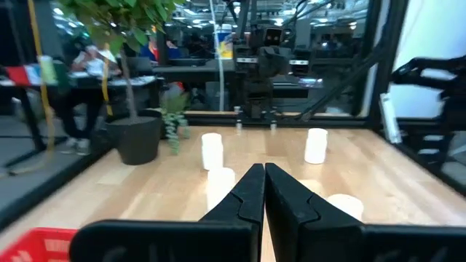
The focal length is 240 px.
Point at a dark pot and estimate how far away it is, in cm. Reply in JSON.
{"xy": [135, 137], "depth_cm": 47.0}
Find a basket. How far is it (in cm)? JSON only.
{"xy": [42, 244], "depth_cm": 25.1}
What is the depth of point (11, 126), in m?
3.054
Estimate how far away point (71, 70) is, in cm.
203.3
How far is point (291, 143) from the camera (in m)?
0.611
